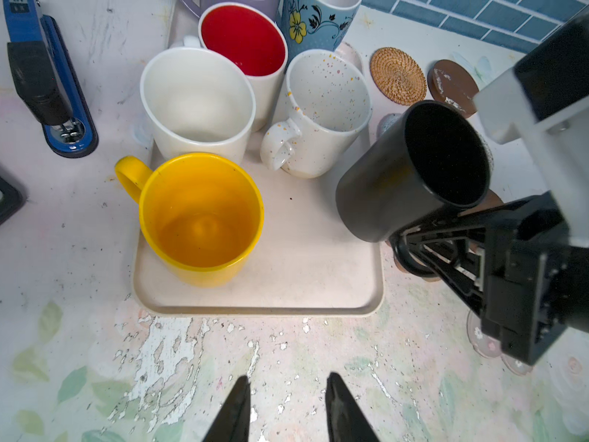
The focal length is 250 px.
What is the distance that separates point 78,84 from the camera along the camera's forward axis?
270 mm

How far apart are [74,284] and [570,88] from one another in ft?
1.153

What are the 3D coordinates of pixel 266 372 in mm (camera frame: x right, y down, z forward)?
(-29, 144, 240)

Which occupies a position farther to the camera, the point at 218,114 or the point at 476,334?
the point at 476,334

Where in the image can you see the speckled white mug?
(325, 114)

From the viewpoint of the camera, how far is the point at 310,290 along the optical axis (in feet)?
0.915

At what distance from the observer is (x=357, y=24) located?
1.489 feet

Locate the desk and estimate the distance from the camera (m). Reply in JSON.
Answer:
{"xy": [57, 344], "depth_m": 0.197}

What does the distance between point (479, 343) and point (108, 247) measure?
45.9cm

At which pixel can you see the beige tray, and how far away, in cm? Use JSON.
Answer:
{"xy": [256, 306], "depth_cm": 25.6}

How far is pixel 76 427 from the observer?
18.3 cm

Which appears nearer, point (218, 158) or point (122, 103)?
point (218, 158)

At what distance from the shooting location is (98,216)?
23.7 centimetres

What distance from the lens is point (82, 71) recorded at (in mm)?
278

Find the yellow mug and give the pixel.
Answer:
[203, 218]

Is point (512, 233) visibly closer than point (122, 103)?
Yes

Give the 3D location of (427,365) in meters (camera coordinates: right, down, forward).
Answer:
(0.164, 0.167, 0.298)

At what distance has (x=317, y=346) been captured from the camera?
0.865ft

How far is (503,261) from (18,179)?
39.1 cm

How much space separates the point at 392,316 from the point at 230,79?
0.296 meters

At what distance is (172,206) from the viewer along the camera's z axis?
0.208 m
